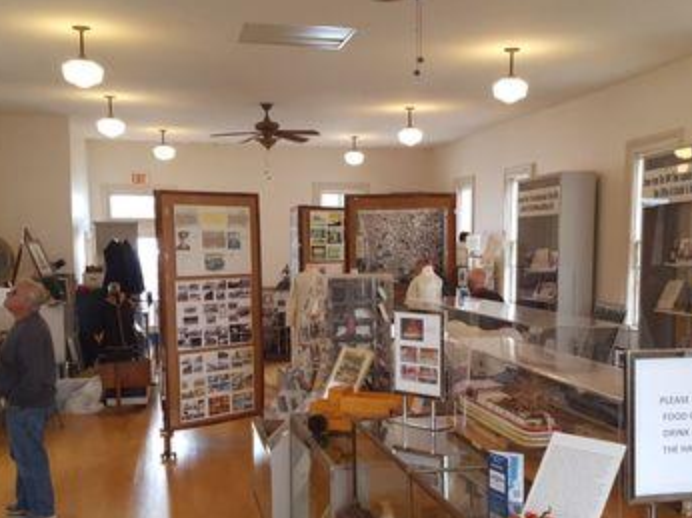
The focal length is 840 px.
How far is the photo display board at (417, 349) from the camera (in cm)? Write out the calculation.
Opposite edges: (416, 310), (416, 395)
Real size ≈ 33.0 cm
Size in pixels = 395 − 310 = 85 px
Distance = focal length × real size / size in pixels = 840 × 33.0 / 85 = 326.1 cm
